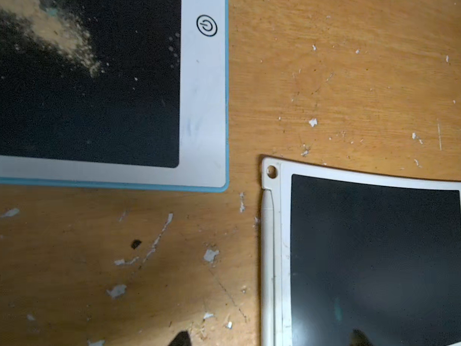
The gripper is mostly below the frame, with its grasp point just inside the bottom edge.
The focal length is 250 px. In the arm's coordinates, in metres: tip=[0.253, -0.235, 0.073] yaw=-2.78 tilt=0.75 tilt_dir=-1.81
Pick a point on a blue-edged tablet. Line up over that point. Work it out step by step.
Blue-edged tablet: at (50, 99)
Where the gripper would land: (215, 302)
Error right in the image ≈ -0.085 m
Error up in the image ≈ 0.100 m
Image right, in the arm's axes = (cos(yaw), sin(yaw)) = (cos(-2.78), sin(-2.78)) = (-0.935, -0.354)
Image up, in the arm's axes = (-sin(yaw), cos(yaw)) = (0.354, -0.935)
Move = error right · image right + error up · image up = -0.085 · (-0.935, -0.354) + 0.100 · (0.354, -0.935) = (0.115, -0.063) m
Target = tip + move = (0.253, -0.235) + (0.115, -0.063) = (0.368, -0.298) m
Distance to move = √(0.115² + (-0.063)²) = 0.131 m
Lined up before moving (within 0.02 m)? 0.131 ≥ 0.02, so no
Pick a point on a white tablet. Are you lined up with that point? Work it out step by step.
White tablet: at (379, 268)
Where the gripper would land: (215, 302)
Error right in the image ≈ 0.135 m
Error up in the image ≈ 0.011 m
Image right, in the arm's axes = (cos(yaw), sin(yaw)) = (cos(-2.78), sin(-2.78)) = (-0.935, -0.354)
Image up, in the arm's axes = (-sin(yaw), cos(yaw)) = (0.354, -0.935)
Move = error right · image right + error up · image up = 0.135 · (-0.935, -0.354) + 0.011 · (0.354, -0.935) = (-0.122, -0.058) m
Target = tip + move = (0.253, -0.235) + (-0.122, -0.058) = (0.131, -0.293) m
Distance to move = √((-0.122)² + (-0.058)²) = 0.135 m
Lined up (within 0.02 m)? 0.135 ≥ 0.02, so no
